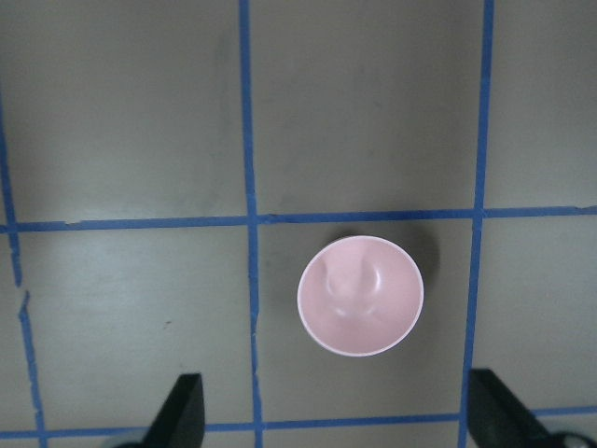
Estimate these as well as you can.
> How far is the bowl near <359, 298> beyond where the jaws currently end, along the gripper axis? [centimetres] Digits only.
29.7
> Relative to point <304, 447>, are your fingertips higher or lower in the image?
higher
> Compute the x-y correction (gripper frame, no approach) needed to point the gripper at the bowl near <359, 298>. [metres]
0.048 right, 0.051 down
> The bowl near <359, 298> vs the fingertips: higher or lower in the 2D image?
higher
